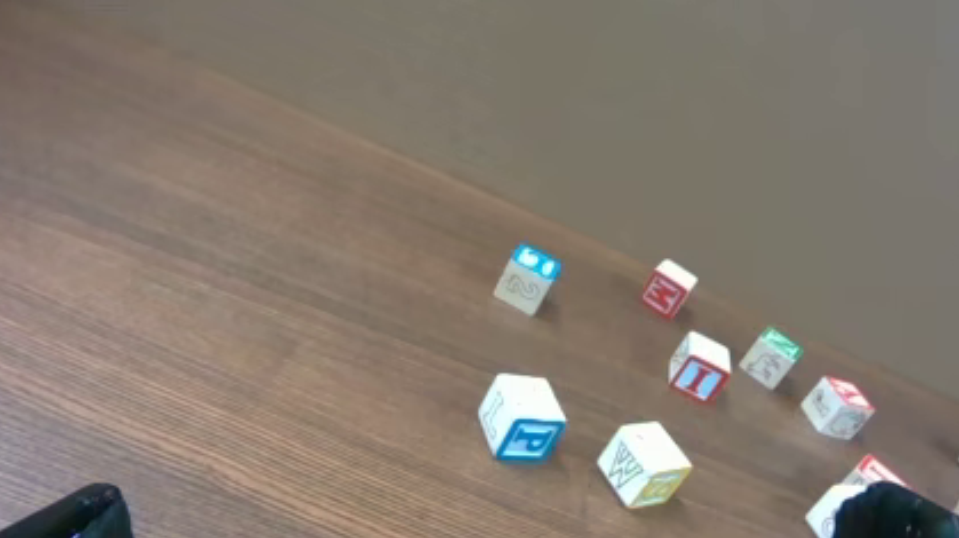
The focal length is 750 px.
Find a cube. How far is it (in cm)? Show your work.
Location: (642, 461)
Endpoints: (616, 433), (669, 497)
Size in the image = sqrt((669 - 616)**2 + (497 - 433)**2) = 83 px
Physical size ~ 4.3 cm
Depth = focal length * physical size / size in the image = 750 * 4.3 / 83 = 38.9 cm
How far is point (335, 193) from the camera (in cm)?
52.4
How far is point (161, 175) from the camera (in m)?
0.454
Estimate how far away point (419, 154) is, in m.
0.624
